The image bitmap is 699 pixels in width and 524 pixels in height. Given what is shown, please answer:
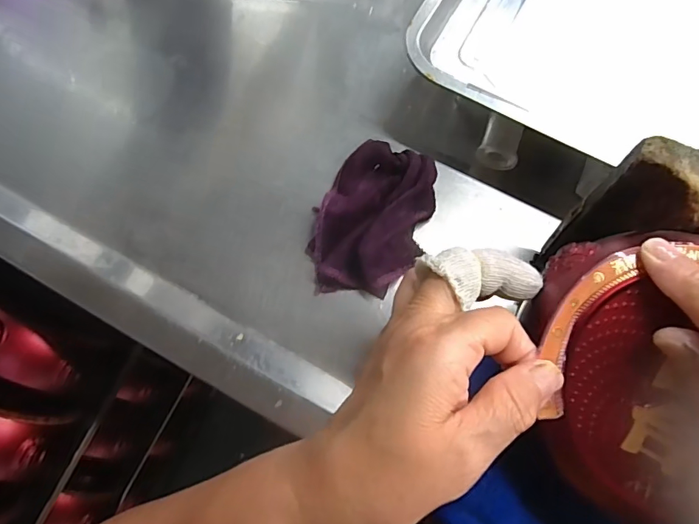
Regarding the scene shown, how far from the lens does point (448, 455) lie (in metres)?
0.177

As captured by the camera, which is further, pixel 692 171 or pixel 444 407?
pixel 692 171

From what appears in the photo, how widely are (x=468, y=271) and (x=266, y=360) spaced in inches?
6.63

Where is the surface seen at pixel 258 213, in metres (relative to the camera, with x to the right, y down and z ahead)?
(-0.070, -0.038, 0.361)

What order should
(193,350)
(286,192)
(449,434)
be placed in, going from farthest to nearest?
(286,192), (193,350), (449,434)

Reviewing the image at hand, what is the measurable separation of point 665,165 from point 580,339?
9.5cm

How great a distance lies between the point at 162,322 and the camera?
12.97 inches

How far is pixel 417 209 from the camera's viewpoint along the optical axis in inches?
13.16

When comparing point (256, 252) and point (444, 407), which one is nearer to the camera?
point (444, 407)

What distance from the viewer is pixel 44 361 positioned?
465 millimetres

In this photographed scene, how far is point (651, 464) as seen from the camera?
210 millimetres

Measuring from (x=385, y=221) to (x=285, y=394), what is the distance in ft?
0.446

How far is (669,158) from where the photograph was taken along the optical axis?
0.214 meters

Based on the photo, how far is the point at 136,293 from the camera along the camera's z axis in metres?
0.336

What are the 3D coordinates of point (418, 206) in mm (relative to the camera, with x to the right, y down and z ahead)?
(51, -42, 335)

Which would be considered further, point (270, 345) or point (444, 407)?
point (270, 345)

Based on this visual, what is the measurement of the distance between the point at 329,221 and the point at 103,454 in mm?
471

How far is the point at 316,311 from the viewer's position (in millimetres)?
341

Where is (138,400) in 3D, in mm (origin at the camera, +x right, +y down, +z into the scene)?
(-265, 173, 615)

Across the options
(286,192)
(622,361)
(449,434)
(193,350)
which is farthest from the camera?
(286,192)

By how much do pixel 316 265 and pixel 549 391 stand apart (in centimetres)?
18.8

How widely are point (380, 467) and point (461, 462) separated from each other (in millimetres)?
30

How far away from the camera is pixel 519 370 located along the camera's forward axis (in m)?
0.199
